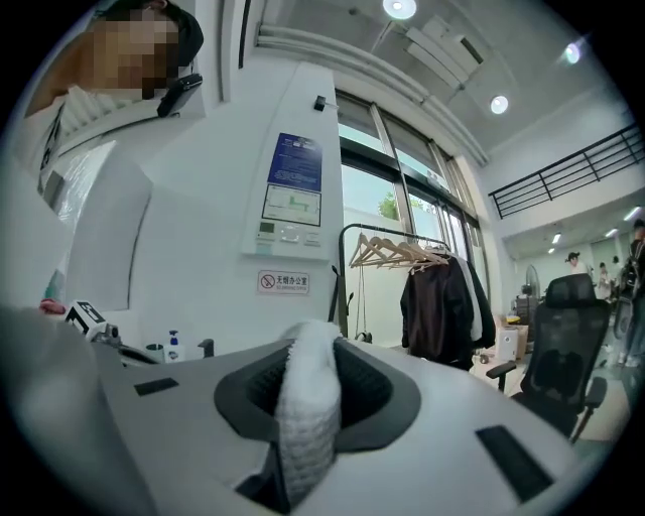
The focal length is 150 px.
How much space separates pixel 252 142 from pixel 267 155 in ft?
0.61

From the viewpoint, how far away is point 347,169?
142.6 cm

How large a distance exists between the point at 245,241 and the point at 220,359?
0.66 metres

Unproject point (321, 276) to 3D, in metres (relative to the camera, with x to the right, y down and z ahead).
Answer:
(-0.011, 0.084, 0.774)

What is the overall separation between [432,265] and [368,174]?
1195mm

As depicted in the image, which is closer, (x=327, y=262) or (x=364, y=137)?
(x=327, y=262)

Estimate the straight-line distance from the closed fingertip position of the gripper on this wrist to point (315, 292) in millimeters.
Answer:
653

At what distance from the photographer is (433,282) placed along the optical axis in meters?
0.87

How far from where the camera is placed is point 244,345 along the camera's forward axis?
58.5cm

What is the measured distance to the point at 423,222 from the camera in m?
1.64

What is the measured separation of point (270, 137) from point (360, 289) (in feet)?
3.95

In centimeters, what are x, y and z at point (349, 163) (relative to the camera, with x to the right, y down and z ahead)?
(26.0, -100.6, 141.3)

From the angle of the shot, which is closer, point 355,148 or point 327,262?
point 327,262

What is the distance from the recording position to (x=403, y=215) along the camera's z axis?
4.925 ft

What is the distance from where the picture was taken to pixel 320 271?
2.551 feet

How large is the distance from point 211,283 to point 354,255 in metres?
0.76

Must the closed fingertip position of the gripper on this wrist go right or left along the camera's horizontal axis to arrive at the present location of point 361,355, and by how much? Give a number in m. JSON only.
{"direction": "right", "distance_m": 0.029}

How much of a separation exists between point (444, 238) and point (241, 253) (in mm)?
2316

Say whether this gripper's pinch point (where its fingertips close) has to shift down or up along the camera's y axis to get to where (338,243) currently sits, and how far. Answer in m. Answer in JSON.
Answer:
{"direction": "up", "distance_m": 0.142}

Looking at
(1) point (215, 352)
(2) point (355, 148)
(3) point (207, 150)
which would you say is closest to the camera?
(1) point (215, 352)

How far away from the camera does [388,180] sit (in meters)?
1.61

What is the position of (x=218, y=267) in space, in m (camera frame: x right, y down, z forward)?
(-0.483, 0.033, 0.609)

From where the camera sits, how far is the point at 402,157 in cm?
191.1

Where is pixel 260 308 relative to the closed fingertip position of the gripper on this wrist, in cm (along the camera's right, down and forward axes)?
(-28.4, 16.9, 54.0)

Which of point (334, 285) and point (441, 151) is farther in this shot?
point (441, 151)

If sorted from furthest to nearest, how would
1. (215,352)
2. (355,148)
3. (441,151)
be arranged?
1. (441,151)
2. (355,148)
3. (215,352)

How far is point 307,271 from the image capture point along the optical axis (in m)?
0.76
